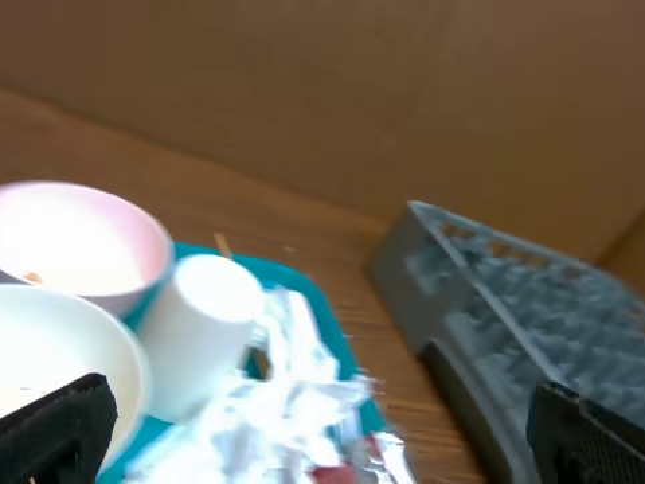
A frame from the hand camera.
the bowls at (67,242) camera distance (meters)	0.322
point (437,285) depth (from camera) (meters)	0.463
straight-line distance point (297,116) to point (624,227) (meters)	0.767
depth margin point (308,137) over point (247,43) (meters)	0.091
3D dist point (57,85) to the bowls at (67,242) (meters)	0.287
